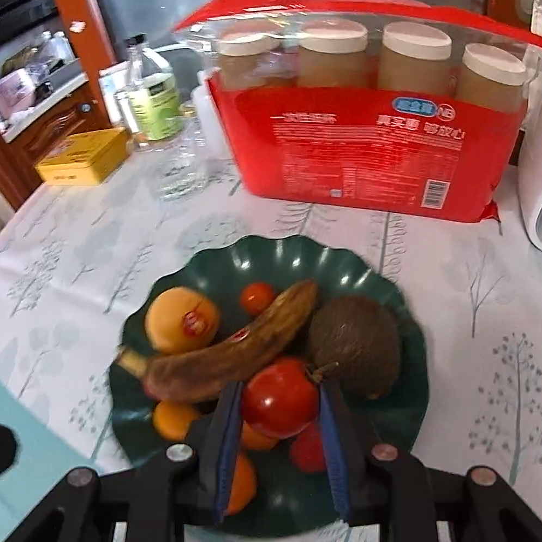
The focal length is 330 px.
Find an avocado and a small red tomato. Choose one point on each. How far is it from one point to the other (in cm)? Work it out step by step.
Avocado: pixel (353, 331), depth ≈ 20.1 cm
Small red tomato: pixel (280, 400), depth ≈ 10.7 cm
Offset across the image ≈ 4.7 cm
Depth offset = 20.1 - 10.7 = 9.4 cm
Total distance = √(offset across the image² + depth offset²) = √(4.7² + 9.4²) = 10.5 cm
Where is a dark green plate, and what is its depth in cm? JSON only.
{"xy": [292, 501], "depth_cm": 18.8}
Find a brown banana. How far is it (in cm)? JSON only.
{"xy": [195, 375], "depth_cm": 20.6}
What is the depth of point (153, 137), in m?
0.452
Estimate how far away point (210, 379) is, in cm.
20.8
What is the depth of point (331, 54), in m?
0.199
